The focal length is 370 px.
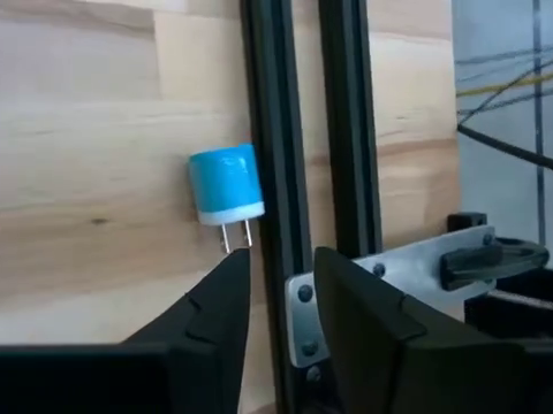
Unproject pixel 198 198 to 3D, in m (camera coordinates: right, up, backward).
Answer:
(-0.039, 0.004, -0.187)

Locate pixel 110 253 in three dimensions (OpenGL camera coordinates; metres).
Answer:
(-0.083, -0.023, -0.183)

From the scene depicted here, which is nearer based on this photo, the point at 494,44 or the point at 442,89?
the point at 442,89

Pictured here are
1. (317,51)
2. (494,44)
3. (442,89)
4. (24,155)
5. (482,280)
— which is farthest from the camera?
(494,44)

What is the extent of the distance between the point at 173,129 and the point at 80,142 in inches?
1.83

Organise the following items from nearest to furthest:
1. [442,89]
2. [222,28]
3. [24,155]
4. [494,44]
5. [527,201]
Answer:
[24,155] < [222,28] < [442,89] < [494,44] < [527,201]

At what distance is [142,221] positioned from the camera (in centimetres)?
19.1

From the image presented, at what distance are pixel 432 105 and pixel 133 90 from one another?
8.68 inches

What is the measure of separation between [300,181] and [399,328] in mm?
148

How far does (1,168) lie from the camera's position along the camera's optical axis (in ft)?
0.52

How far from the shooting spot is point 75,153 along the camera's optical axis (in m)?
0.17

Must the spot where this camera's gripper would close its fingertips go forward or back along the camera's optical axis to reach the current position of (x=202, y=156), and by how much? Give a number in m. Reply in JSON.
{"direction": "forward", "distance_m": 0.071}

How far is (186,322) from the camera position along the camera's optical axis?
2.51 inches

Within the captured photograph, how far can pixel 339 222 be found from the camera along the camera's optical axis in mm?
242

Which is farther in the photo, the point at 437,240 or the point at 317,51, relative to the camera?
the point at 437,240

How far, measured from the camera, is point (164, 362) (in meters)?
0.04

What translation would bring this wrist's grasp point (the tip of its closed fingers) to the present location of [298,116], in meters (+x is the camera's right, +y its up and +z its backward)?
(0.008, 0.068, -0.096)

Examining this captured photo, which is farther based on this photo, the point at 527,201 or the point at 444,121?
the point at 527,201

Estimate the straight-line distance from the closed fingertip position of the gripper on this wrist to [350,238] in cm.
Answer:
13.3

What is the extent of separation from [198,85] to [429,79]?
18.2 cm

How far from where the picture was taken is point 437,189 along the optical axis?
0.978ft

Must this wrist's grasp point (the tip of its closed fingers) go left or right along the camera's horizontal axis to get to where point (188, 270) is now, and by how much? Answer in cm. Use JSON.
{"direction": "left", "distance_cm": 5.3}

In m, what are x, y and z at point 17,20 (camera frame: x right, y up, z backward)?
(-0.114, 0.083, -0.158)

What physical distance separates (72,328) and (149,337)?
145 mm

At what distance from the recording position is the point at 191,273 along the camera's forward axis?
206mm

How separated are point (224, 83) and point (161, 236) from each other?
0.09 meters

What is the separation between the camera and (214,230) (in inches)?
8.35
